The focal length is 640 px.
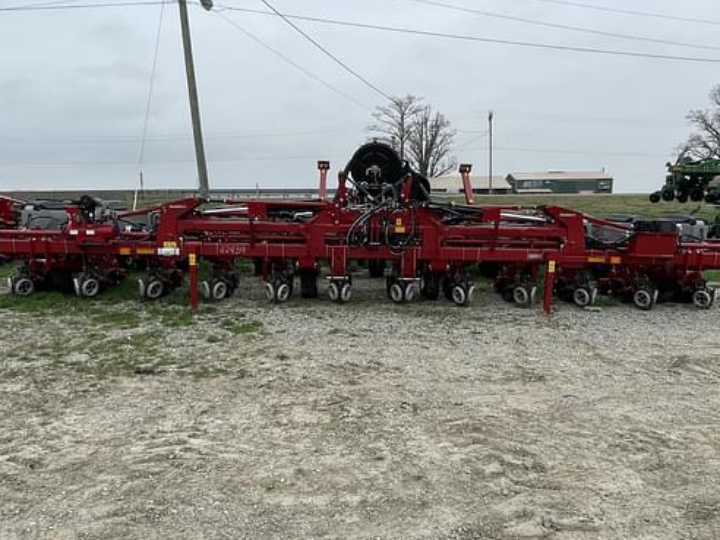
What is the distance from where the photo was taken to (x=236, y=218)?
1005cm

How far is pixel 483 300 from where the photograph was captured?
10172 mm

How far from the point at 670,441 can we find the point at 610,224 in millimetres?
5894

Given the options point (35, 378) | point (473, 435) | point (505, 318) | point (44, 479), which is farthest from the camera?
point (505, 318)

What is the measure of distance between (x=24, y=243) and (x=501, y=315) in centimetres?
707

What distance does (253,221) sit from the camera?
9.46 meters

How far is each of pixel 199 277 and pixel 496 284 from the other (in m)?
5.13

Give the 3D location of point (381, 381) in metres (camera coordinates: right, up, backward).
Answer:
(0.20, -1.03, -5.86)

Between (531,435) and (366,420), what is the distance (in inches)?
48.5

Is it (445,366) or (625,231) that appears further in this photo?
(625,231)

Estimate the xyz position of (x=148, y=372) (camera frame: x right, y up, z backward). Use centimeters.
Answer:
(-201, -98, -606)

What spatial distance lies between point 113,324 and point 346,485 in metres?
5.34

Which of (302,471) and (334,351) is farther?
(334,351)

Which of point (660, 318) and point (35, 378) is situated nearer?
point (35, 378)

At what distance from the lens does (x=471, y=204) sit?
1095 cm

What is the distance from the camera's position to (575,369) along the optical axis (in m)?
6.34

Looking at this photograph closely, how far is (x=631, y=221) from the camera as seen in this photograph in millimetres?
11705

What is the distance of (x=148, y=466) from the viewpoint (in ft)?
13.2

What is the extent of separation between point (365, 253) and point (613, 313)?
3743 mm

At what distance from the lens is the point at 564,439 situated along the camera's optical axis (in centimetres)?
451

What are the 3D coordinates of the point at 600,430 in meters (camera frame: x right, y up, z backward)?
(1.79, -1.20, -4.67)

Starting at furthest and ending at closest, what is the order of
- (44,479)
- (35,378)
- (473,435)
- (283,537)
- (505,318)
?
(505,318) > (35,378) > (473,435) > (44,479) > (283,537)

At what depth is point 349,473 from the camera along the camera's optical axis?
12.9ft
